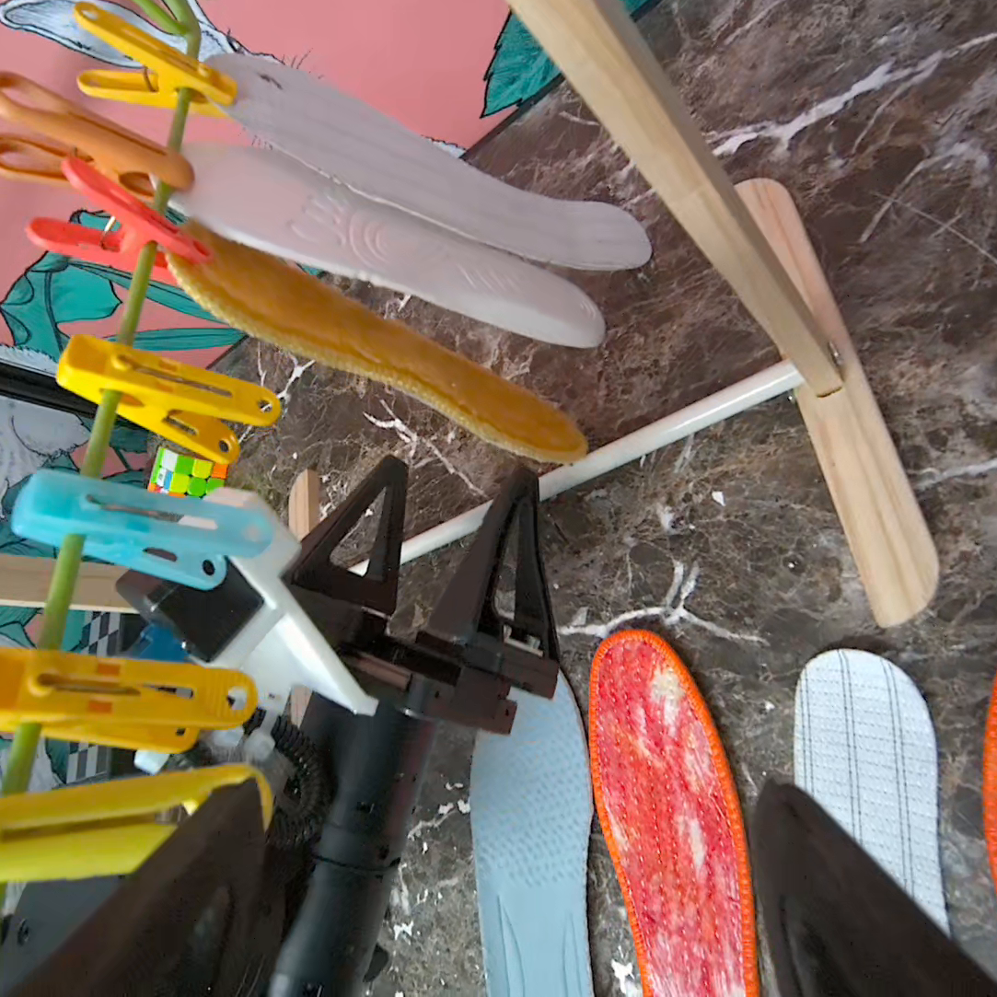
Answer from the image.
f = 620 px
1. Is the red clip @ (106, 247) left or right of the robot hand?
Left, as far as I can tell.
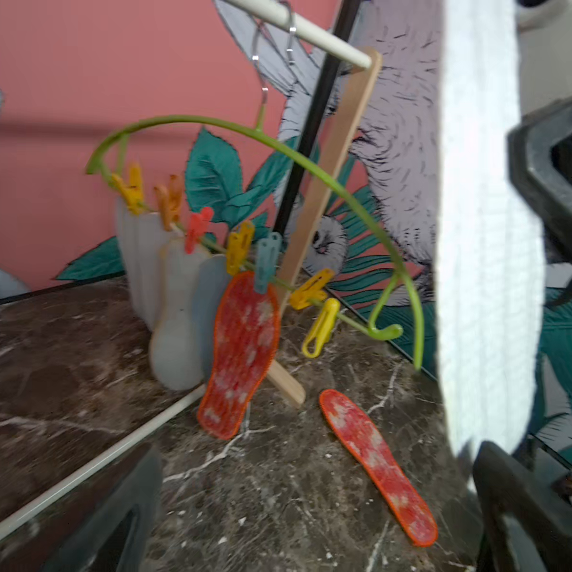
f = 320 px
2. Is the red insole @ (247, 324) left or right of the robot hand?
Left, as far as I can tell.
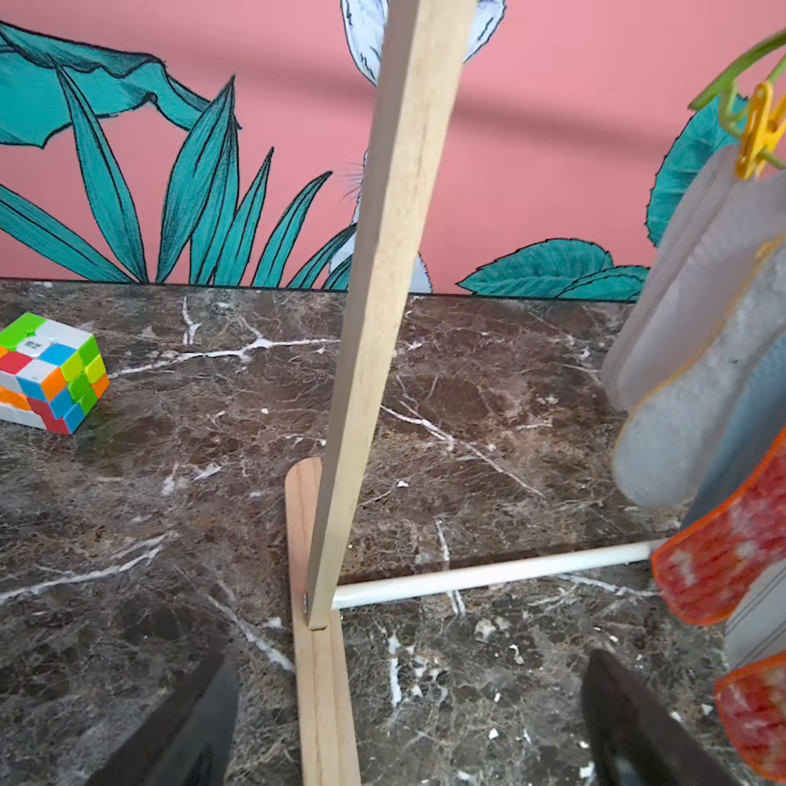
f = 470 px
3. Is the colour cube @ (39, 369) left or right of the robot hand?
Left, as far as I can tell.
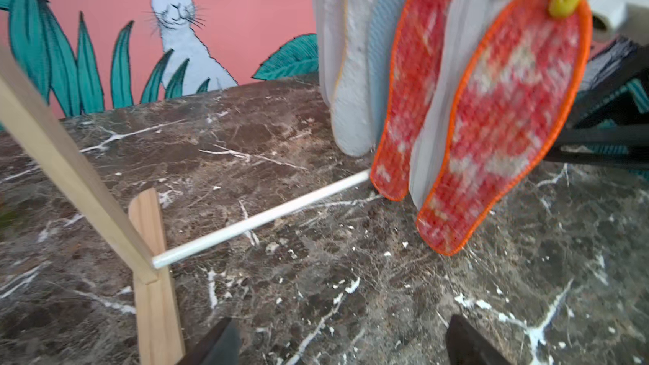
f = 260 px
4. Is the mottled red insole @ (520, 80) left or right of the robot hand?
Right, as far as I can tell.
